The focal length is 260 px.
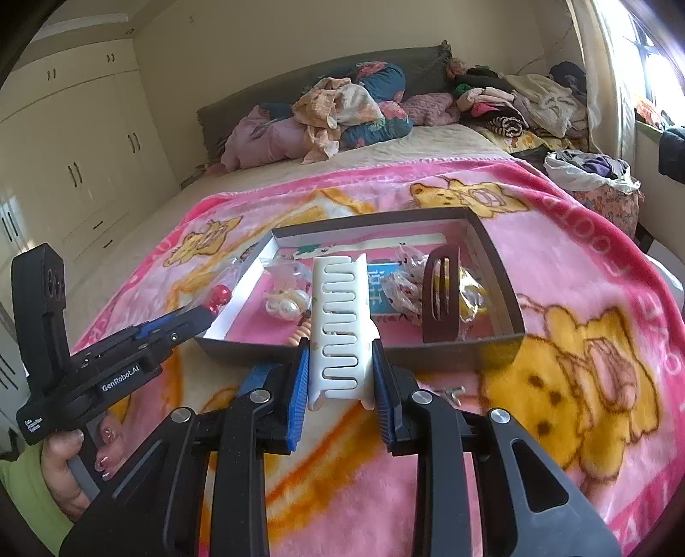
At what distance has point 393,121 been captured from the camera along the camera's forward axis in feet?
3.251

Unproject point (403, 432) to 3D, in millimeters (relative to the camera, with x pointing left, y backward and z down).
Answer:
(-18, -65, 43)

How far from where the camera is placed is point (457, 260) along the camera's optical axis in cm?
21.1

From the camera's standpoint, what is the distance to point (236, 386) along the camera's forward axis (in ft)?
0.735

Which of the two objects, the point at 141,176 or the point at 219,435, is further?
the point at 141,176

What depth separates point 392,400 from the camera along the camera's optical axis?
0.076 metres

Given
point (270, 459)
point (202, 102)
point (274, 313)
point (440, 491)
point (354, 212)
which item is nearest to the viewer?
point (440, 491)

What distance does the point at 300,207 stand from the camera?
54.7 cm

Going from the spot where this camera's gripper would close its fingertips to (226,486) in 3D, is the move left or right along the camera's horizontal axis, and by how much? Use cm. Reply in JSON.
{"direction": "left", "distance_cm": 2.6}

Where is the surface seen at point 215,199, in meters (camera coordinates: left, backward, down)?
(0.408, -0.761, -0.269)

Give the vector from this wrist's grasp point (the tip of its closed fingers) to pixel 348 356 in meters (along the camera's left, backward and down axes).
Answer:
(-0.002, 0.023, -0.005)

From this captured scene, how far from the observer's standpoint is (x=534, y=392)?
149 mm

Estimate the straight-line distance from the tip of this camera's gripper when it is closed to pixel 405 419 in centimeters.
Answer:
6.2

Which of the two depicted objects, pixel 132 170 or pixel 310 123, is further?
pixel 132 170

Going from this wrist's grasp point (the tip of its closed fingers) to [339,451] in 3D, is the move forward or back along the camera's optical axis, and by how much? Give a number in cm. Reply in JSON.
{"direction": "forward", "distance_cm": 3.2}

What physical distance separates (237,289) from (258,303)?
0.109 feet

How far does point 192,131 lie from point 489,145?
263.3cm

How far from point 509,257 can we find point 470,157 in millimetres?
514

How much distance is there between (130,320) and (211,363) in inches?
10.77

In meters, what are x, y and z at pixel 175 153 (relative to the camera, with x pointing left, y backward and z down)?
(1.795, -2.208, -1.398)

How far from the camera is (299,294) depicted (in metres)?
0.275

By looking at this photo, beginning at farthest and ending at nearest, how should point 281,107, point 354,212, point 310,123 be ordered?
point 281,107, point 310,123, point 354,212

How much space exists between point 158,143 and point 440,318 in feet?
10.588

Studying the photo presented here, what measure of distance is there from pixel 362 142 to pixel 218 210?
70.0 centimetres

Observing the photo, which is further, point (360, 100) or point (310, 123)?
point (310, 123)

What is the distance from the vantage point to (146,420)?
0.200 m

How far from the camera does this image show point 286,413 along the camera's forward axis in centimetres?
7.1
